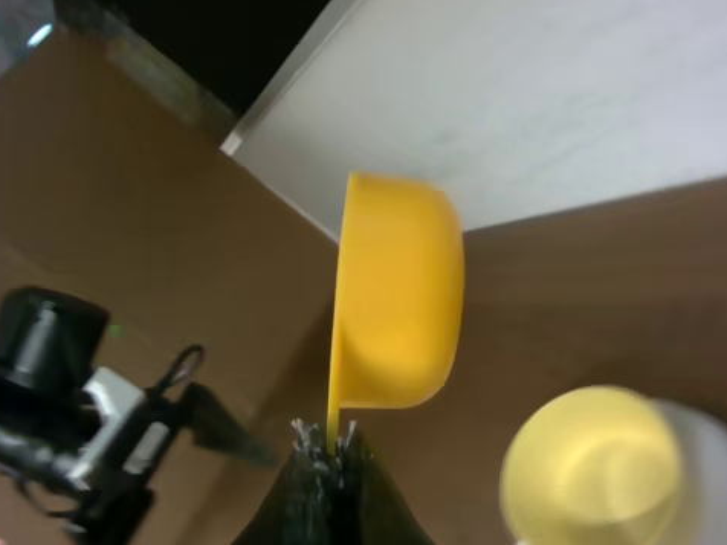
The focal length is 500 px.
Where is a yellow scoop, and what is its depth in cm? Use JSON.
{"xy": [402, 261], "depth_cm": 10.1}
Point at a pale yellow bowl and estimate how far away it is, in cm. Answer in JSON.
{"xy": [593, 463], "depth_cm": 35.8}
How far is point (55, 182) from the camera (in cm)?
92.0
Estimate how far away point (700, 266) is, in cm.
43.9
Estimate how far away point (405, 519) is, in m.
0.061
